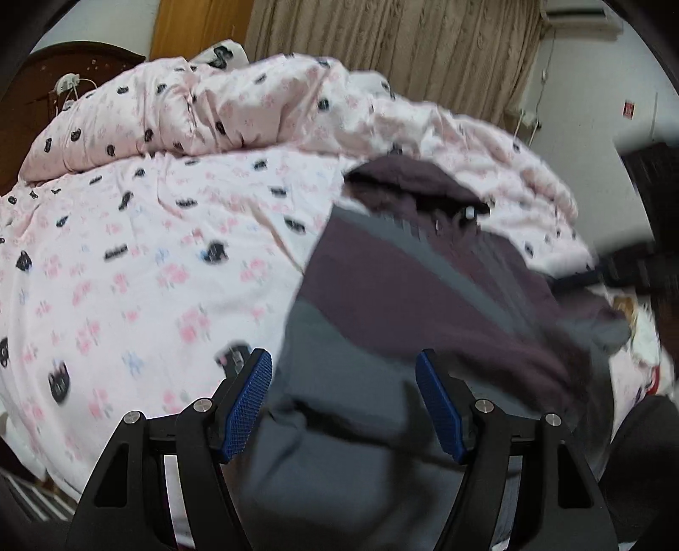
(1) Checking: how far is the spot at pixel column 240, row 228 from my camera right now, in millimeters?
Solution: 248 mm
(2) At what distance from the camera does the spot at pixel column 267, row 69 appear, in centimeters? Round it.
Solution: 37 cm
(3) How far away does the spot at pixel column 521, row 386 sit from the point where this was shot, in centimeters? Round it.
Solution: 13 cm
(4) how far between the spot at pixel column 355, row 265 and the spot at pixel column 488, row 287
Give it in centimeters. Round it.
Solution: 14 cm
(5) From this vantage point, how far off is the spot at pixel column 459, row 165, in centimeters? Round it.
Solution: 47 cm
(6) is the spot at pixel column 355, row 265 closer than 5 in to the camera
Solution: No
